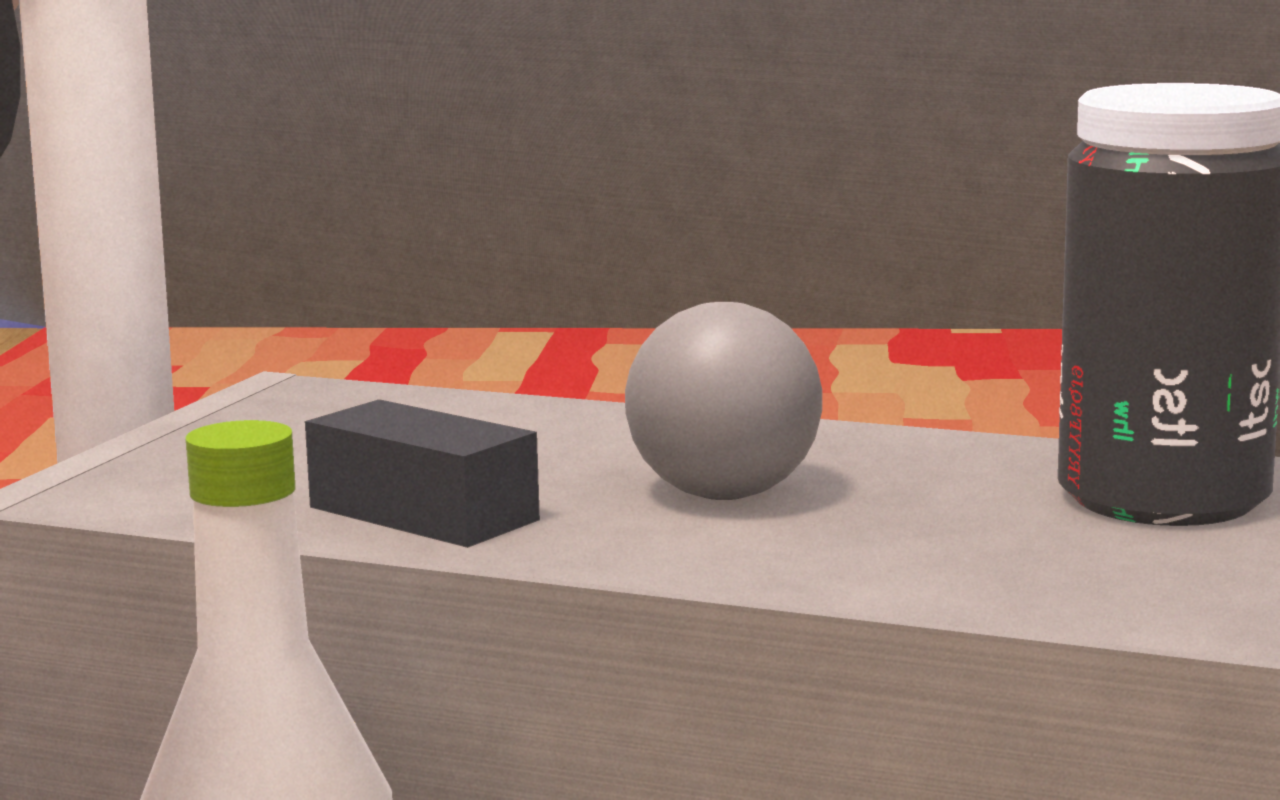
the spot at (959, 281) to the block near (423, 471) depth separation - 327.4 centimeters.
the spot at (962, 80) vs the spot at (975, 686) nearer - The spot at (975, 686).
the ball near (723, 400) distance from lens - 69.5 centimeters.
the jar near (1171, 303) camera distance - 67.2 centimeters.
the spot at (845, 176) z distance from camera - 405.9 centimeters.
